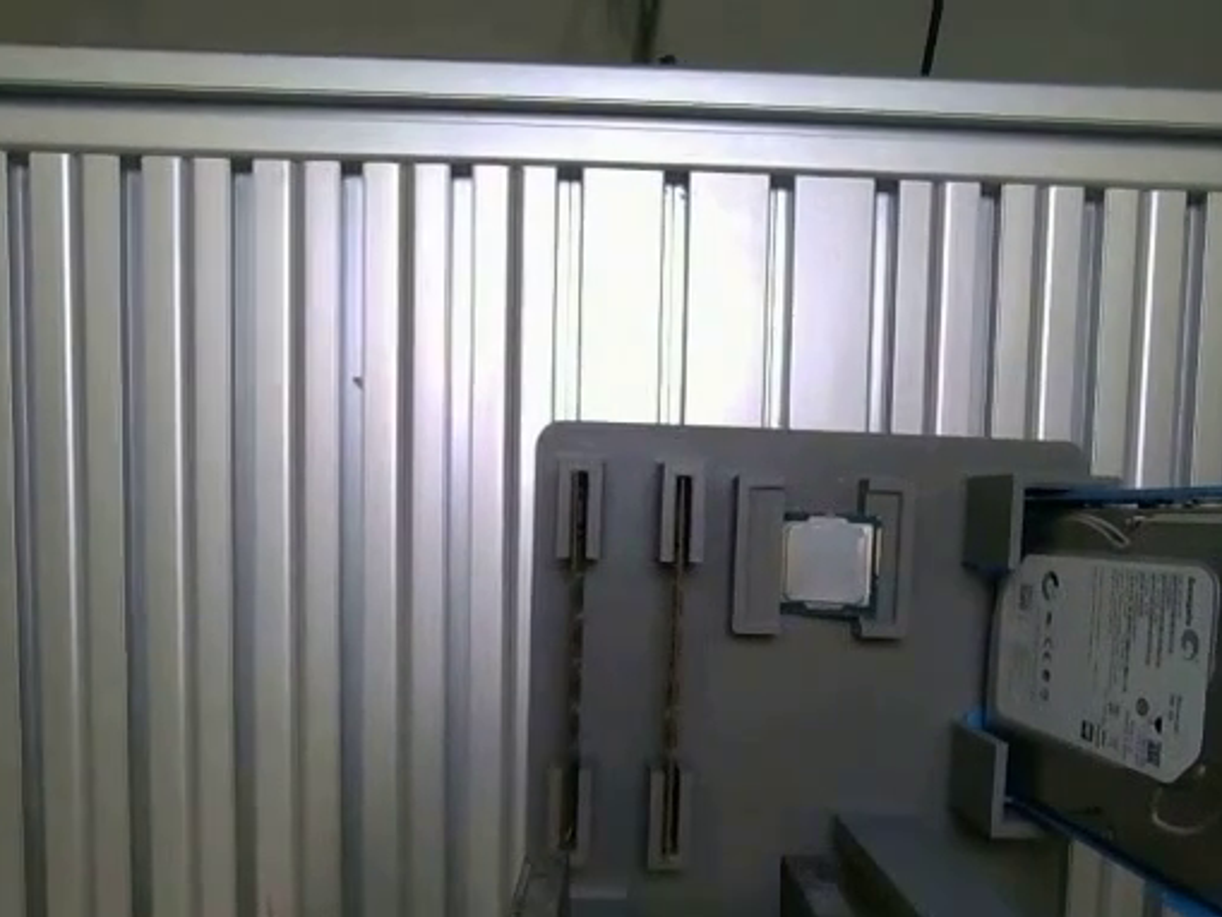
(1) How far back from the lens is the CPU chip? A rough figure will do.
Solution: 14 in
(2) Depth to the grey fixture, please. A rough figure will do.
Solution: 14 in
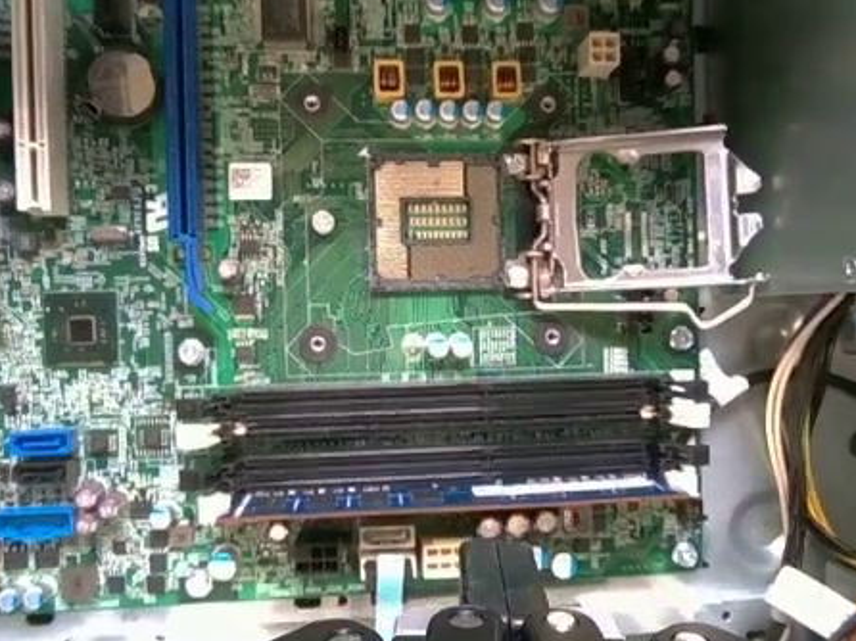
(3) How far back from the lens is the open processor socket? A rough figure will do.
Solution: 9 in
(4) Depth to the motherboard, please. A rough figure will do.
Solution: 9 in
